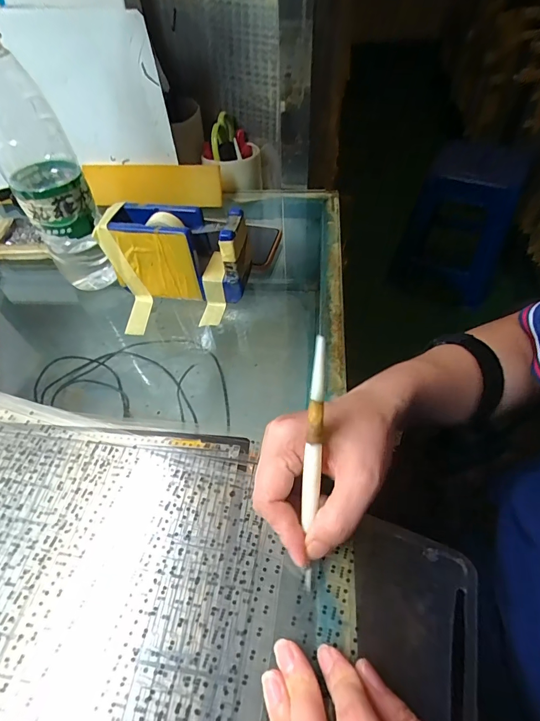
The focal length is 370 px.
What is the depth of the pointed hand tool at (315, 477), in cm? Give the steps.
Edge pixels: (321, 336), (305, 584)
Physical size across the line of sight ≈ 14.6 cm
Apparent size = √((321 − 305)² + (584 − 336)²) = 249 px
Depth = focal length × physical size / apparent size = 370 × 14.6 / 249 = 21.7 cm
